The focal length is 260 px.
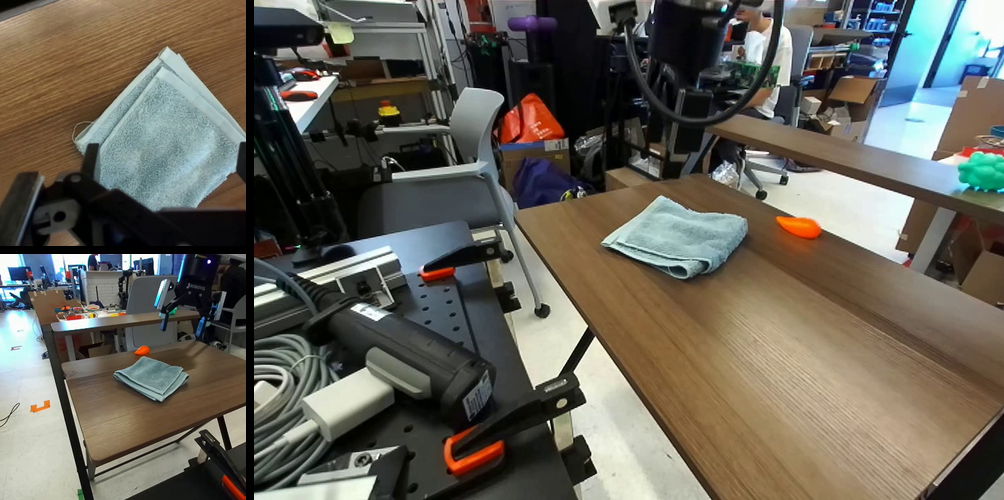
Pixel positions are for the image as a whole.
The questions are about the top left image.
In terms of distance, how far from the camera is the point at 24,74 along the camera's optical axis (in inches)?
11.05

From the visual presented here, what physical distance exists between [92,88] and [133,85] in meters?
0.049

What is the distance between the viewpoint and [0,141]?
0.956 feet

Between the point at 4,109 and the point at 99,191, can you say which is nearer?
the point at 99,191

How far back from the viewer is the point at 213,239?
0.080 m

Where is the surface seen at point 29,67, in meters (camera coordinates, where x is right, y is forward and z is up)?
(-0.101, 0.280, 0.061)

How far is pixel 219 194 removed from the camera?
373 millimetres

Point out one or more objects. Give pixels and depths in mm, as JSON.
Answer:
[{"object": "towel", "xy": [166, 129], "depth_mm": 321}]

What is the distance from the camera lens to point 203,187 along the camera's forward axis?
13.57 inches

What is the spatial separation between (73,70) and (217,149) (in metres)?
0.207

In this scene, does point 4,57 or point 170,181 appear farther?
point 170,181

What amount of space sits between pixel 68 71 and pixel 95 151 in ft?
0.547

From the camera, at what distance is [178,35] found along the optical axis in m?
0.303

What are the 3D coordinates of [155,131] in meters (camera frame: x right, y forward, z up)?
(0.040, 0.319, -0.010)

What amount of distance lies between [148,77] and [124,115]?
0.054m

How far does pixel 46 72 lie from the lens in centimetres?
28.3

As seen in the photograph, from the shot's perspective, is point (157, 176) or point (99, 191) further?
point (157, 176)

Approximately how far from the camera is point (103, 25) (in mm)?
283
